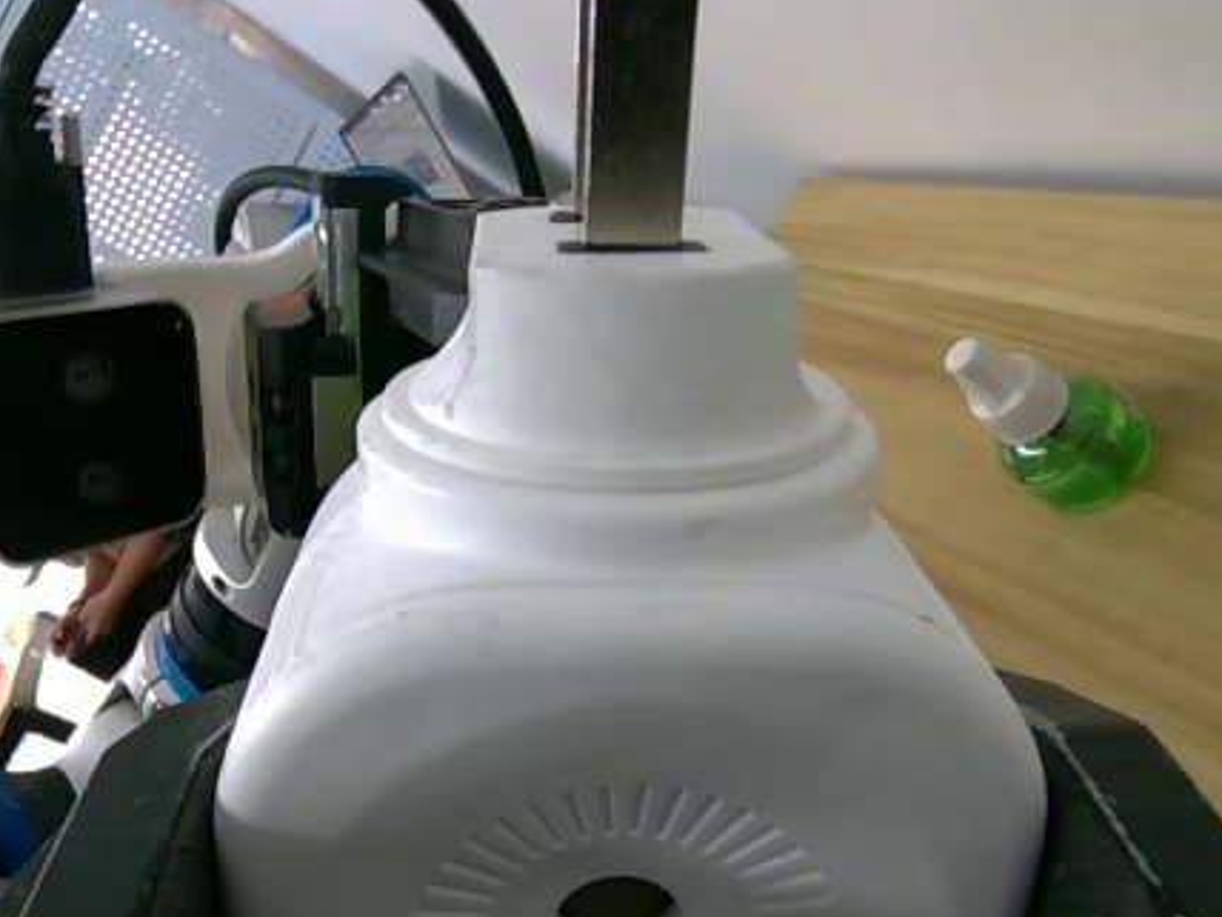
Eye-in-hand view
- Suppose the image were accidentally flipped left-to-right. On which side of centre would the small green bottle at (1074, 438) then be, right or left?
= left
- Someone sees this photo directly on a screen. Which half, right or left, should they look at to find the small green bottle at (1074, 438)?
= right
